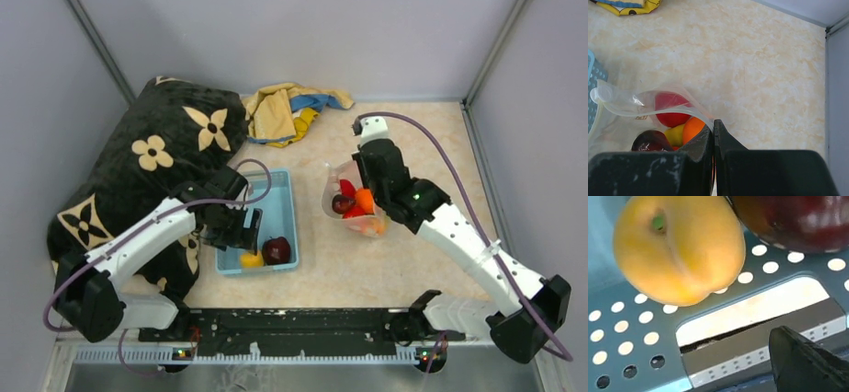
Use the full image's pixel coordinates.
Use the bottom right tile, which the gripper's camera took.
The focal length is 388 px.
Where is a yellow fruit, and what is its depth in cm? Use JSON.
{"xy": [677, 237], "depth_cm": 16.9}
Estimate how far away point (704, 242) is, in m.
0.17
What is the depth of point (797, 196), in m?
0.15
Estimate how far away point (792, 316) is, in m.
0.18
